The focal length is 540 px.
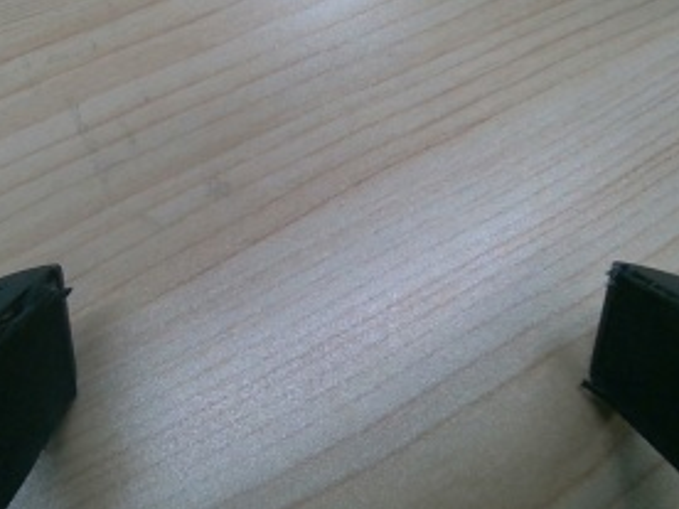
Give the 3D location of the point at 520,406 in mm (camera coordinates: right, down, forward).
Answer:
(32, 27, 99)

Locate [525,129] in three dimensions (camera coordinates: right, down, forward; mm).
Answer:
(42, -29, 127)

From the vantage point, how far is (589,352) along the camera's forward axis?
0.343 feet

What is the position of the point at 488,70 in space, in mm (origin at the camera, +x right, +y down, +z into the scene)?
(36, -45, 135)

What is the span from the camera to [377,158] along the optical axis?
0.120 meters

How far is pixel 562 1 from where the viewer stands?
0.485ft

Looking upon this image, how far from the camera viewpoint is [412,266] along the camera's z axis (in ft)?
0.358

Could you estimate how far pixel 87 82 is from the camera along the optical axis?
12.3cm

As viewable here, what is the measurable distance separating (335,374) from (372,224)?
1.28 inches

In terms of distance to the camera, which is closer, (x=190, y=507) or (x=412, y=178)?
(x=190, y=507)

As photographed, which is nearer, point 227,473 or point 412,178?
point 227,473

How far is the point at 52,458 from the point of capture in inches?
3.41

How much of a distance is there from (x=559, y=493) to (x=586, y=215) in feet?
0.184

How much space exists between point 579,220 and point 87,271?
102mm

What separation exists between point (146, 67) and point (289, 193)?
0.051 m

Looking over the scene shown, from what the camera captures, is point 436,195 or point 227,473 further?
point 436,195

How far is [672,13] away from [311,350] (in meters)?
0.131

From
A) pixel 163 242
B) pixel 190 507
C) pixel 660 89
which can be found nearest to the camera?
pixel 190 507

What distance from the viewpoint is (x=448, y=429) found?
96mm

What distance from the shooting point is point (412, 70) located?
133 mm

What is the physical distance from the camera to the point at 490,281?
0.109 meters

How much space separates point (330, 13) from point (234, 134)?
0.150 ft

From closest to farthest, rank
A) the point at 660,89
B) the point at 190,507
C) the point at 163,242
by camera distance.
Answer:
the point at 190,507, the point at 163,242, the point at 660,89
